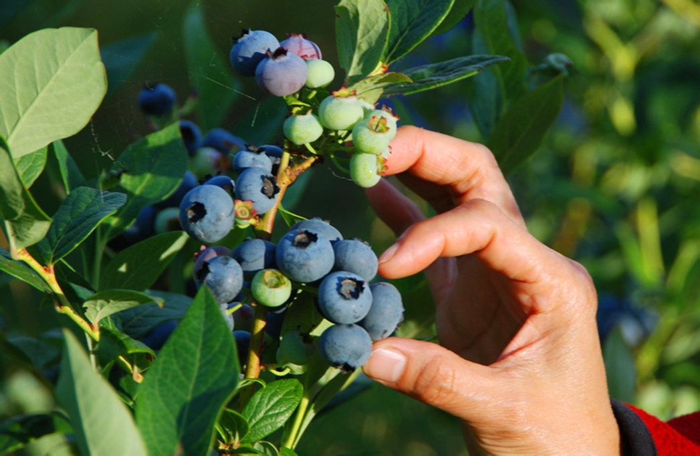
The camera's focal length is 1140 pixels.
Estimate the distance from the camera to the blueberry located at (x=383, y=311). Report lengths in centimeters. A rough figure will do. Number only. 31
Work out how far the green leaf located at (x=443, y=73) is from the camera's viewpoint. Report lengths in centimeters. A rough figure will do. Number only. 32
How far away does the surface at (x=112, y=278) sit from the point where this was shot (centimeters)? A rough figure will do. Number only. 35
